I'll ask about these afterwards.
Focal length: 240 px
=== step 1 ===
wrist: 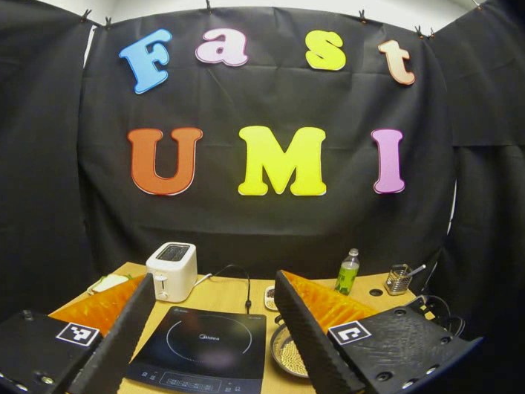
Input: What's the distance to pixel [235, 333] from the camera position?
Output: Approximately 49.0 centimetres
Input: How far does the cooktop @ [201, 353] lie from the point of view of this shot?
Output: Approximately 39.8 centimetres
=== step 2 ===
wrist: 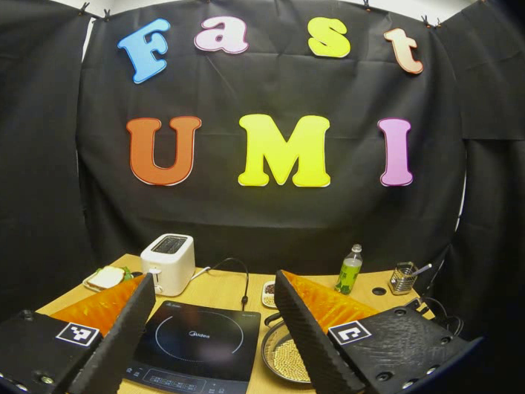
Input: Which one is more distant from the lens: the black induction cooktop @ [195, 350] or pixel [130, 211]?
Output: Pixel [130, 211]
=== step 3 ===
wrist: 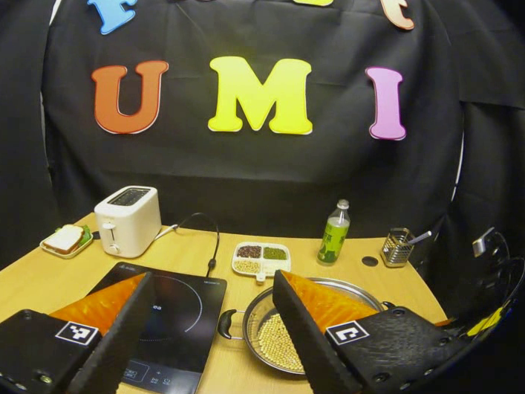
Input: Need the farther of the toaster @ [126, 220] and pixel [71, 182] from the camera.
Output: Pixel [71, 182]
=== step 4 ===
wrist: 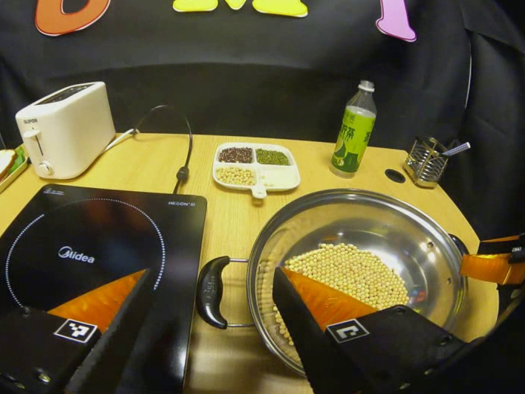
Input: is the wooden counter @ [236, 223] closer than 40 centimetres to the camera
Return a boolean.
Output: True
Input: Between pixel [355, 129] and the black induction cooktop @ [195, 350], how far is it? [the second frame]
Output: Approximately 93.1 centimetres
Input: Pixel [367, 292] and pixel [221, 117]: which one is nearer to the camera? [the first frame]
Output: Pixel [367, 292]
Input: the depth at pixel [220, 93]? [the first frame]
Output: Approximately 84.9 centimetres
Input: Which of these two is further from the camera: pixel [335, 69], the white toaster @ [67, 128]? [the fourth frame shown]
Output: Pixel [335, 69]
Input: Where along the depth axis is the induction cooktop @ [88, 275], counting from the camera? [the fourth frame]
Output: Approximately 17.2 centimetres
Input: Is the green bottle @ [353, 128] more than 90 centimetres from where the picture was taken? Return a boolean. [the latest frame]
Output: False
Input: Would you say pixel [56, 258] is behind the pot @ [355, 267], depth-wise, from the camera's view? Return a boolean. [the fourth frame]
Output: False
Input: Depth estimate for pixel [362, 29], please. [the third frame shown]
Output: Approximately 62.6 centimetres
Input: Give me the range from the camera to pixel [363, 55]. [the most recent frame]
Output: Approximately 50.5 centimetres
